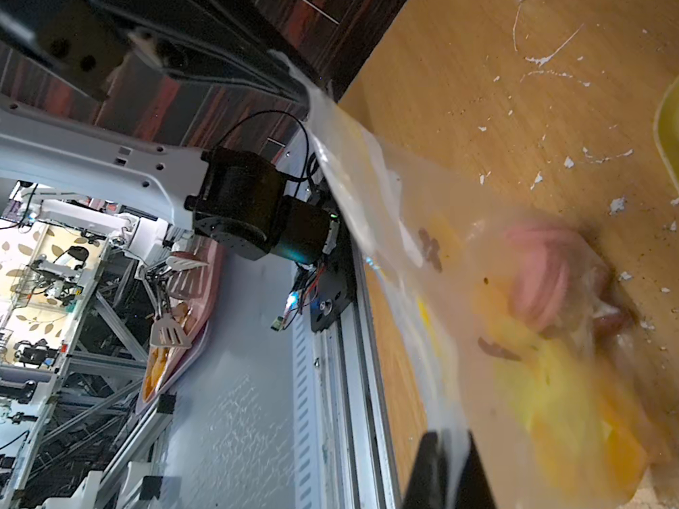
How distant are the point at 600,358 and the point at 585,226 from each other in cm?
7.7

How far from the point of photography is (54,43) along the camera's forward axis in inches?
7.24

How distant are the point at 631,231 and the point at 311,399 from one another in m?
0.34

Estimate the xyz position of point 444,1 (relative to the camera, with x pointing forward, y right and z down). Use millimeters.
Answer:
(486, 122, -275)

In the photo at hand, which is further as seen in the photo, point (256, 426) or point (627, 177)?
point (256, 426)

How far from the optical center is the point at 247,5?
6.98 inches

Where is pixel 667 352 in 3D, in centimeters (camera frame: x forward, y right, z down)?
(19.3, 15.5, 4.4)

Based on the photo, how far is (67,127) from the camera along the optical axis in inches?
17.33

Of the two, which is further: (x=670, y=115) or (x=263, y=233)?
(x=263, y=233)

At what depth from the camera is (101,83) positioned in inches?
8.24

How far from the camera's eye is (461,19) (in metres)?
0.44

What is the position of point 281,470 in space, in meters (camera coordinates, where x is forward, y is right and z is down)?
(0.480, -0.047, 0.188)

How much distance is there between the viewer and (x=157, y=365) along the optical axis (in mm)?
940

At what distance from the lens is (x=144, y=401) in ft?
3.16

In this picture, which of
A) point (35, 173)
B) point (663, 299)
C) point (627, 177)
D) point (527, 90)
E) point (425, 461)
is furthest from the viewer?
point (35, 173)

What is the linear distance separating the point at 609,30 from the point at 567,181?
0.11m

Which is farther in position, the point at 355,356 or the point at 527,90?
the point at 355,356

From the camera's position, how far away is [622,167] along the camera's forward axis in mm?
236

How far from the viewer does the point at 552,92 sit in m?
0.30

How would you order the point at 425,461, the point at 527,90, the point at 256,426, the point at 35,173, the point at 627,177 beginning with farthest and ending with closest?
the point at 256,426, the point at 35,173, the point at 527,90, the point at 627,177, the point at 425,461

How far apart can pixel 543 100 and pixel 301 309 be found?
32.9cm

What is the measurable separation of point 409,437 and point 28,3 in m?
0.30

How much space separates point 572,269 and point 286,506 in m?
0.34
